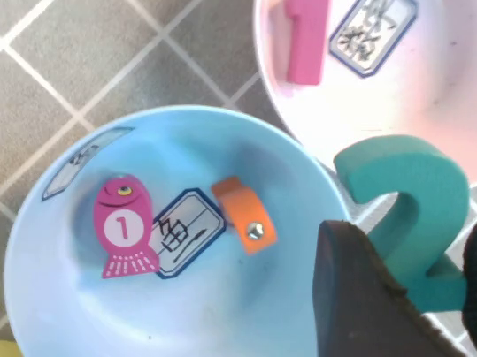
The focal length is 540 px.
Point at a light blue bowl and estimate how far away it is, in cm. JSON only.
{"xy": [236, 304], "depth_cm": 23.0}
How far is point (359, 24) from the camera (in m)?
0.221
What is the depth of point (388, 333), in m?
0.070
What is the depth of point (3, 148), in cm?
21.5
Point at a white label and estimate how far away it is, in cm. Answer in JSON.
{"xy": [382, 14], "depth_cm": 22.1}
